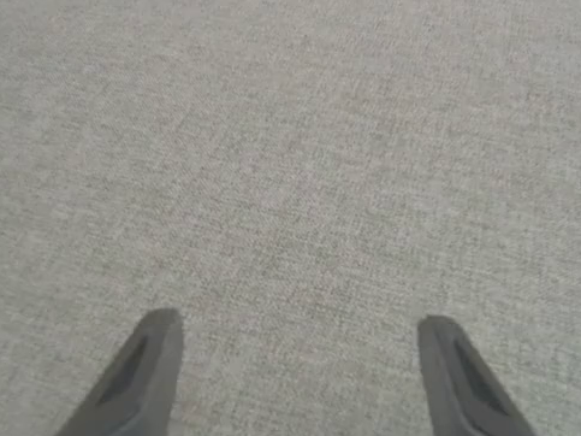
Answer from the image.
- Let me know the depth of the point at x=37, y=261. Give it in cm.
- 14.7 cm
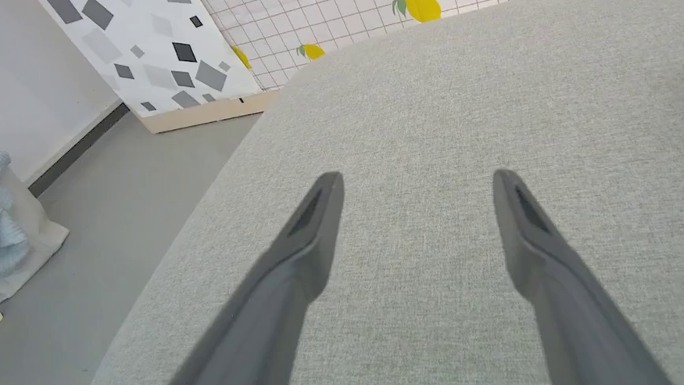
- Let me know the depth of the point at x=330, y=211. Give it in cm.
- 9.6 cm
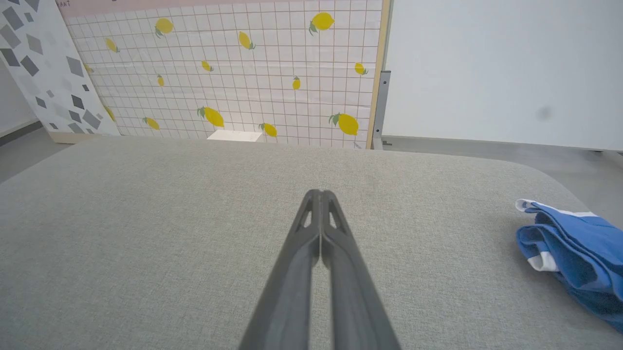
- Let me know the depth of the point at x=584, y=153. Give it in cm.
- 104.3 cm
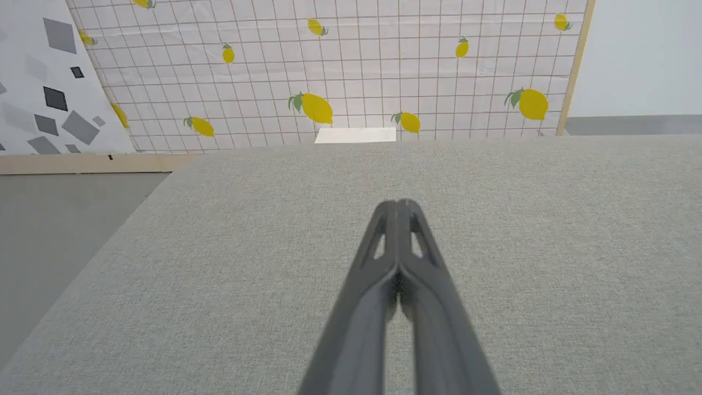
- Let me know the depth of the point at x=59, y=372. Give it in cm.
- 28.3 cm
